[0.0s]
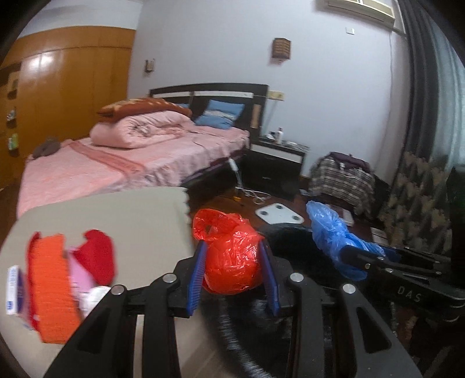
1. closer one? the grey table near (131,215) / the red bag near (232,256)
Closer: the red bag
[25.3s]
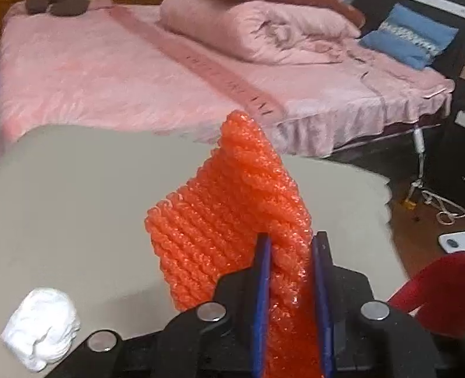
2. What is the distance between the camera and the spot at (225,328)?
Around 0.3 ft.
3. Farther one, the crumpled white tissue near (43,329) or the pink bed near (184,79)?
The farther one is the pink bed.
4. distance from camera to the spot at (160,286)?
Looks like 1.1 ft.
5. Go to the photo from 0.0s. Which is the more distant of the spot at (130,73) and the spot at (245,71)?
It would be the spot at (130,73).
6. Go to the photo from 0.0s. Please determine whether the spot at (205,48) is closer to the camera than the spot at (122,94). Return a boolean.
true
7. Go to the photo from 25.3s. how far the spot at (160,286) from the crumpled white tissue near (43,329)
They're about 0.4 ft apart.
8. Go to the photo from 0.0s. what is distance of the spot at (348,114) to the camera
Maybe 4.3 ft.
